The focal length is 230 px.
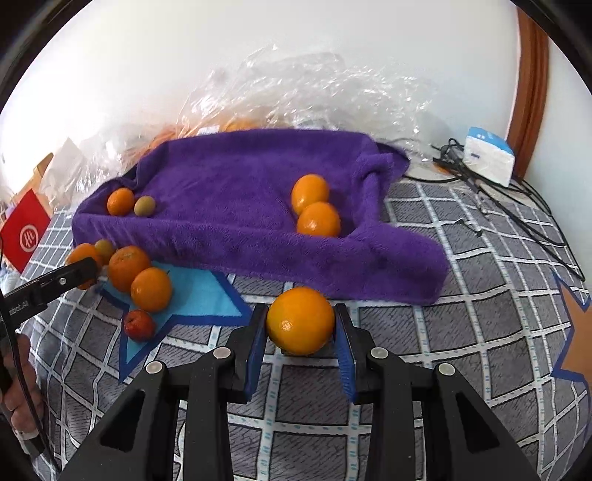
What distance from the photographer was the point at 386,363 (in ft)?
0.233

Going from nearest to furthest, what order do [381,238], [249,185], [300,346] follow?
1. [300,346]
2. [381,238]
3. [249,185]

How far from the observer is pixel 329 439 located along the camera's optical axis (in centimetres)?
8.5

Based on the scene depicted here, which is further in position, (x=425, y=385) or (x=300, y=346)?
(x=300, y=346)

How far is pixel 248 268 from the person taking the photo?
0.501 feet

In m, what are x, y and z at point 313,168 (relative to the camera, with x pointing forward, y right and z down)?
(0.255, 0.015, -0.097)

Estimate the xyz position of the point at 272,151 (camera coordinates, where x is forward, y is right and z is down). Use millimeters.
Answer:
(287, -37, -135)

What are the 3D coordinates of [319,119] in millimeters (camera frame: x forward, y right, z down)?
(294, 28, -193)

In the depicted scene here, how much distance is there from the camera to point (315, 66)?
0.298 metres

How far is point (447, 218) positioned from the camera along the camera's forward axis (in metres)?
0.184

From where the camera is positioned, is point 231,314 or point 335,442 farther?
point 231,314

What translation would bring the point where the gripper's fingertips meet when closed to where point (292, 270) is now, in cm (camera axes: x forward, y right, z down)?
(1.4, -0.6, -2.4)

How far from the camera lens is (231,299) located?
0.148 m

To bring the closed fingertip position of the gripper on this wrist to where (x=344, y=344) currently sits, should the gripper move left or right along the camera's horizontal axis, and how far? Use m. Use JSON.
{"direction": "right", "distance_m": 0.017}

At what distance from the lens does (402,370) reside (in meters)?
0.066

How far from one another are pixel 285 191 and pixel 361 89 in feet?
0.761

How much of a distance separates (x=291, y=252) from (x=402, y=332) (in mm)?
84

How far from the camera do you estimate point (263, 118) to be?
345 millimetres

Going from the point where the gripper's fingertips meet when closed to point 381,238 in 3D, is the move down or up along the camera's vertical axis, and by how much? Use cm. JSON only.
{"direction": "up", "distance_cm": 4.4}

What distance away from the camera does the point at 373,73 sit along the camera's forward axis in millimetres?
260

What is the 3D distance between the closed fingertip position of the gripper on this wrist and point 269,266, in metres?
0.039

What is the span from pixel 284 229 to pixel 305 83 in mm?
301

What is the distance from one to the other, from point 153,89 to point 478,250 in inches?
25.37

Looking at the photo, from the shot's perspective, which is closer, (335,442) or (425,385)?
(425,385)

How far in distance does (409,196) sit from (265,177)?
0.159 metres

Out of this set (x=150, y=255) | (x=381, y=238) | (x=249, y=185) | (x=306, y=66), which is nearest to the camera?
(x=381, y=238)

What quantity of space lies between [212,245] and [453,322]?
0.169 m
